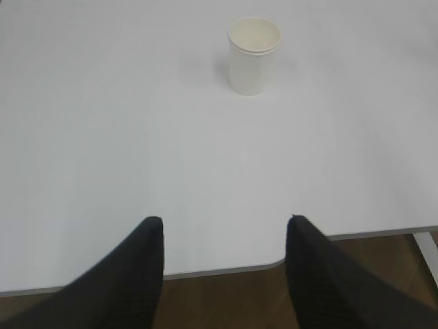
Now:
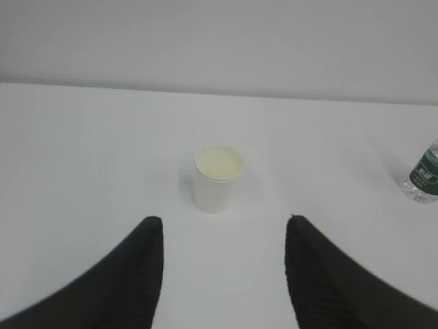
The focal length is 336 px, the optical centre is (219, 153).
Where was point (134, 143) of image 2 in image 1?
[165, 32]
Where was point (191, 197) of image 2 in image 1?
[227, 80]
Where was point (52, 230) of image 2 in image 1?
[96, 112]
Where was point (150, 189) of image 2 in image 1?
[185, 74]
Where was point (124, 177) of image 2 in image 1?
[158, 64]
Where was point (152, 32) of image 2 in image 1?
out of view
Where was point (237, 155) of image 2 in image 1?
[274, 28]
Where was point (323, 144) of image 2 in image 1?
[368, 24]
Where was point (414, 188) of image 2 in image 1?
out of view
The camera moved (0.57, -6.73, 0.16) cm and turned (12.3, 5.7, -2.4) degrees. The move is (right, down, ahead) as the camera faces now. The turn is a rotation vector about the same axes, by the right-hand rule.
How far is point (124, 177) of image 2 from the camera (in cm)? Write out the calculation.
In image 1: (158, 64)
Lens distortion: small
Corrected for the turn = (158, 64) rotated by (-12.3, -5.7, 2.4) degrees = (128, 134)
Shift in y = 134 - 177 = -43 px
Pixels from centre = 134 - 153 = -19 px
Depth = (focal length * move down - pixels from centre * move ahead) / shift = (336 * (-6.73) - (-19) * 0.16) / (-43) = (-2261.28 - (-3.04)) / (-43) = -2258.24 / (-43) = 52.5 cm
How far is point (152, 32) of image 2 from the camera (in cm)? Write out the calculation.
In image 1: out of view, so can't triangulate
Depth: about 65.9 cm
